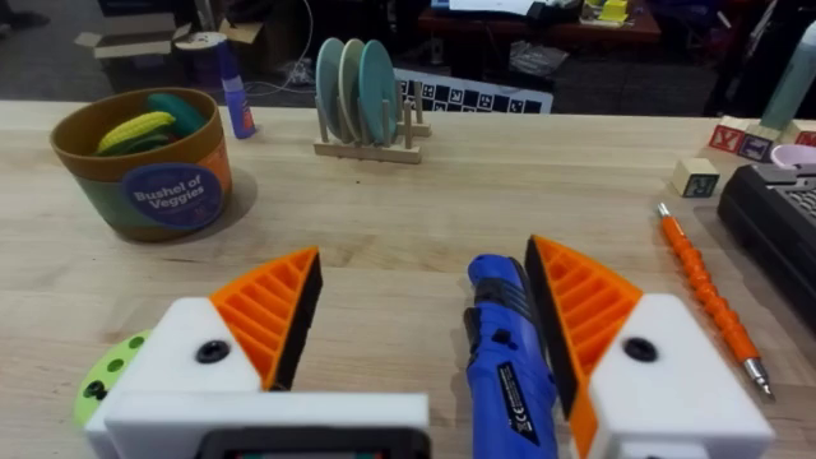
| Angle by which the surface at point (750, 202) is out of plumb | 6° |
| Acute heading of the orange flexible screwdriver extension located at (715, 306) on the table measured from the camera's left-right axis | 89° |
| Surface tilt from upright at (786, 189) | 82° |
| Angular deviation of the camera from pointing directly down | 50° |
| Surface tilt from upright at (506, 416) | 79° |
